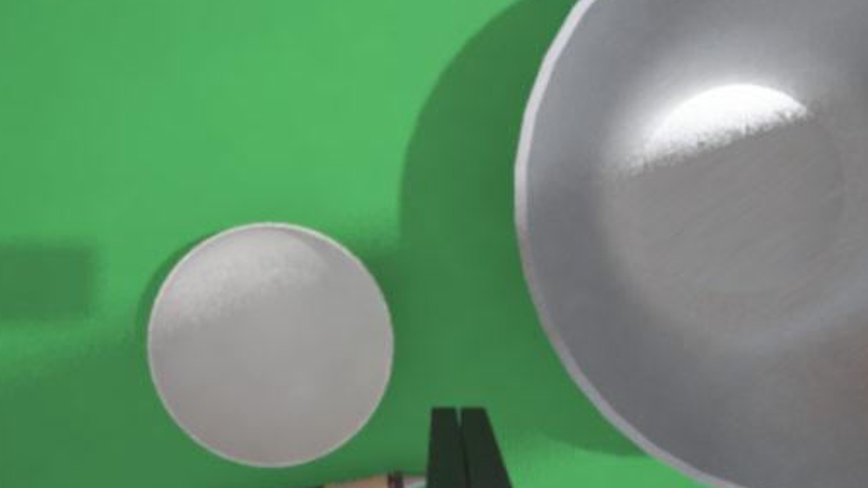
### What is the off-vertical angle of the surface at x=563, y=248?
39°

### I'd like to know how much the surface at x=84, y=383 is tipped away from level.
0°

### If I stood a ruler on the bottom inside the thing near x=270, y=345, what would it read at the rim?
2.2 centimetres

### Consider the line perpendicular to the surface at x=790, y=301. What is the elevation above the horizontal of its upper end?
81°

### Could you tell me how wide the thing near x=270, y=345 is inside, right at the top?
7.8 centimetres

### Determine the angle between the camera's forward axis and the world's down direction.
7°

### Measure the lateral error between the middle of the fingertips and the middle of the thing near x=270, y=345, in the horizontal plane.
6.1 centimetres

